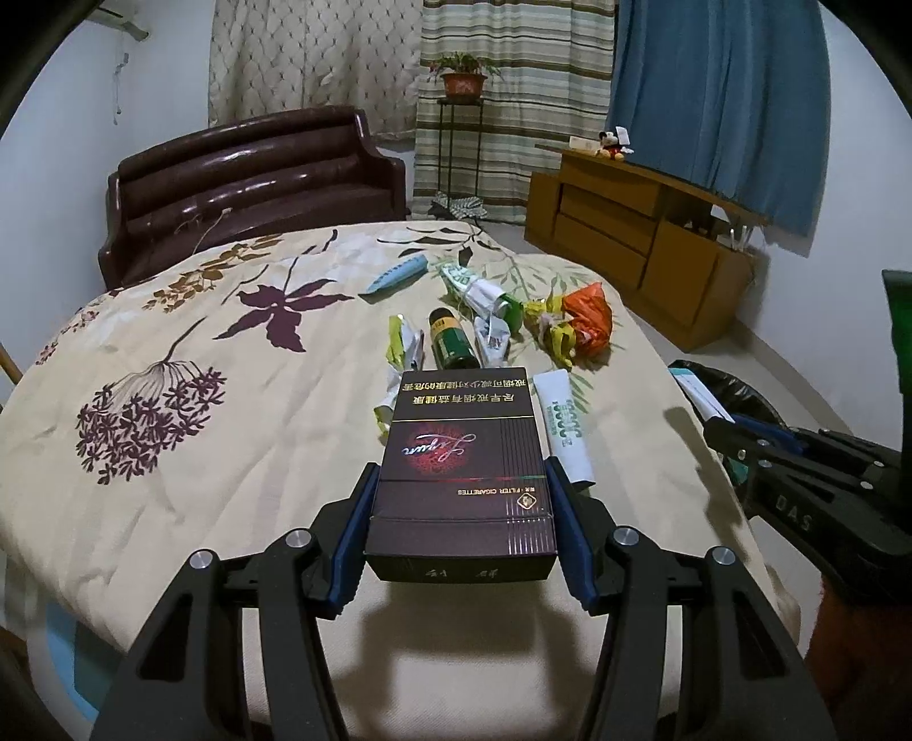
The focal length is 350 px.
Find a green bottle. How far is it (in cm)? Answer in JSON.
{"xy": [451, 342], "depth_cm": 22.3}
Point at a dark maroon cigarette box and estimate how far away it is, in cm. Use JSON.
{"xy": [465, 456], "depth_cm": 11.4}
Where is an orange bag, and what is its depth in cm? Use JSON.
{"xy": [590, 320], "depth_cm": 23.9}
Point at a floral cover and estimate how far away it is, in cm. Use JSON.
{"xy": [200, 371], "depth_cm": 21.5}
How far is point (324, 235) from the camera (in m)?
0.490
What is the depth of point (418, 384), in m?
0.145
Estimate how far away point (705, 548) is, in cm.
13.6
